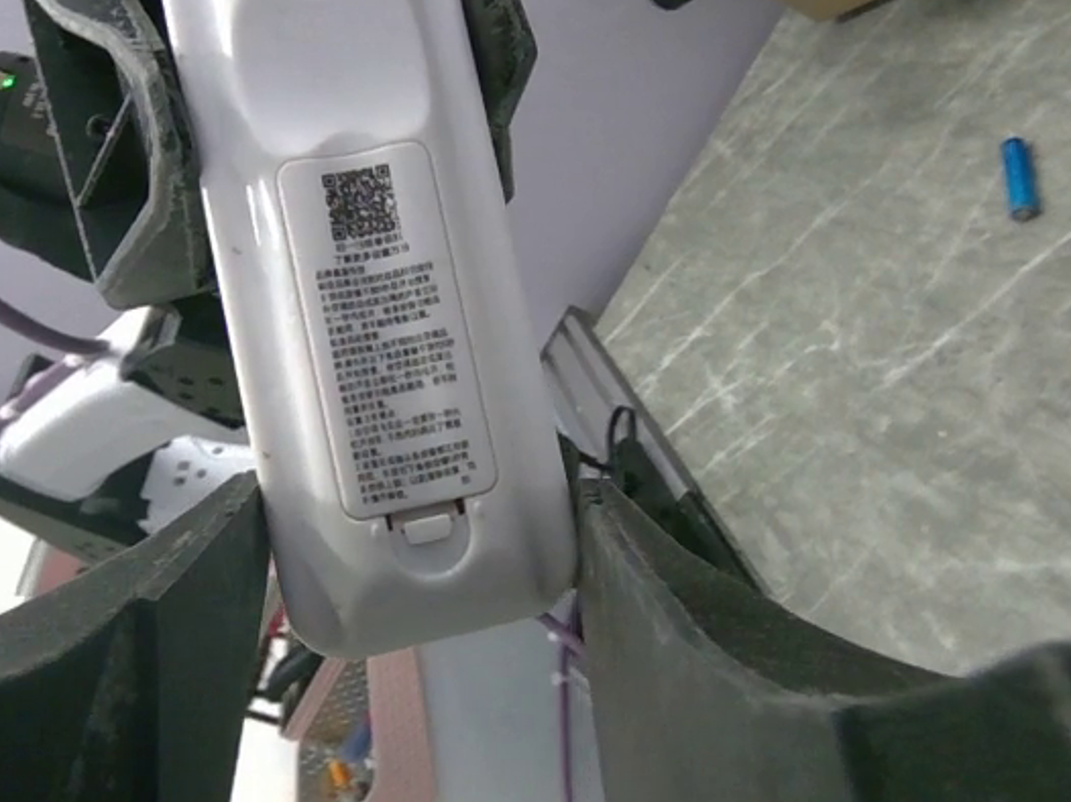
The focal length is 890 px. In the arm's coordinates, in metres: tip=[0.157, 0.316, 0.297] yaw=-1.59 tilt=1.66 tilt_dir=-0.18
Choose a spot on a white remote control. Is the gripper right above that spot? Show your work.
White remote control: at (383, 342)
Going straight down, the gripper lands at: (421, 491)
Gap right in the picture ≈ 0.022 m, ignoring height (the point only appears left of the landing spot because of the viewpoint)
Gap up in the picture ≈ 0.004 m
Picture right, in the arm's axes = (cos(yaw), sin(yaw)) = (cos(-1.59), sin(-1.59)) = (-0.019, -1.000)
Picture up, in the arm's axes = (-sin(yaw), cos(yaw)) = (1.000, -0.019)
Move = gap right · picture right + gap up · picture up = 0.022 · (-0.019, -1.000) + 0.004 · (1.000, -0.019) = (0.004, -0.022) m
Target = tip + move = (0.157, 0.316) + (0.004, -0.022) = (0.161, 0.294) m
Length of the move = √(0.004² + (-0.022)²) = 0.022 m
Lined up (within 0.02 m)? 0.022 ≥ 0.02, so no
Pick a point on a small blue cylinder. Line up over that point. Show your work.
Small blue cylinder: at (1019, 155)
Going straight down, the gripper lands at: (421, 491)
Gap right in the picture ≈ 0.071 m
Gap up in the picture ≈ 0.280 m
Picture right, in the arm's axes = (cos(yaw), sin(yaw)) = (cos(-1.59), sin(-1.59)) = (-0.019, -1.000)
Picture up, in the arm's axes = (-sin(yaw), cos(yaw)) = (1.000, -0.019)
Move = gap right · picture right + gap up · picture up = 0.071 · (-0.019, -1.000) + 0.280 · (1.000, -0.019) = (0.279, -0.076) m
Target = tip + move = (0.157, 0.316) + (0.279, -0.076) = (0.436, 0.240) m
Length of the move = √(0.279² + (-0.076)²) = 0.289 m
Already lined up (within 0.02 m)? 0.289 ≥ 0.02, so no
